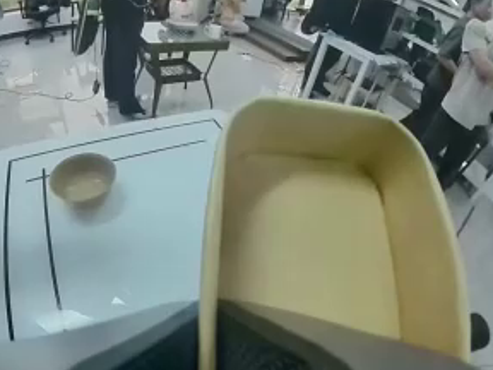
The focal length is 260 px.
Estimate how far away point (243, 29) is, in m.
3.923
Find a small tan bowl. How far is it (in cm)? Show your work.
Pixel: (81, 180)
Edge pixels: (65, 203), (100, 154)
Apparent span = √((100 - 65)² + (203 - 154)²) = 60 px
Physical span ≈ 10.7 cm
Distance = focal length × physical span / apparent span = 260 × 10.7 / 60 = 46.4 cm
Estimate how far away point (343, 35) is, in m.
2.084
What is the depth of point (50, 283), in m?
0.321
